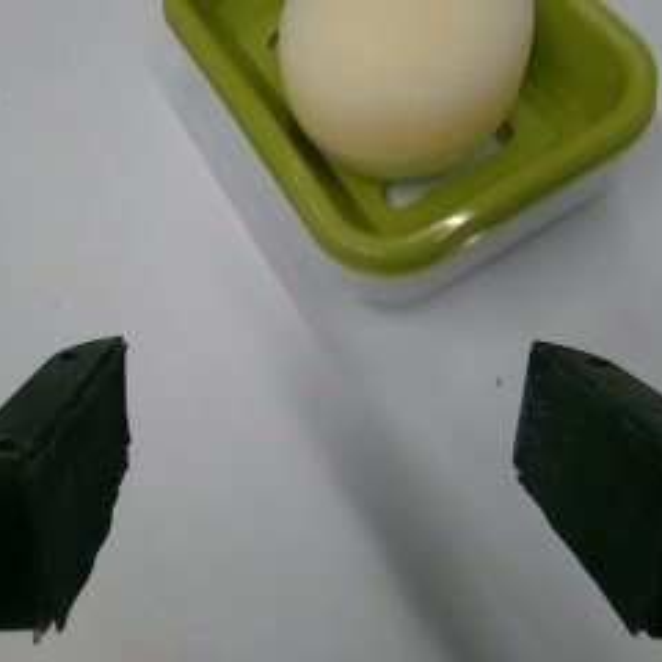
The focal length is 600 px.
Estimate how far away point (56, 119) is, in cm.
22.2
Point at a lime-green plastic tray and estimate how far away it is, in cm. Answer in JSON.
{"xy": [583, 108], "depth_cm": 16.1}
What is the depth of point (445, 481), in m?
0.157
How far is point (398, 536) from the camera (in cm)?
15.6
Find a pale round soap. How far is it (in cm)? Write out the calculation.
Position in the image: (401, 67)
Edges: (285, 89), (517, 89)
Apparent size = 517 − 285 = 232 px
Real size ≈ 5.8 cm
Distance from the camera = focal length × real size / apparent size = 600 × 5.8 / 232 = 15.0 cm
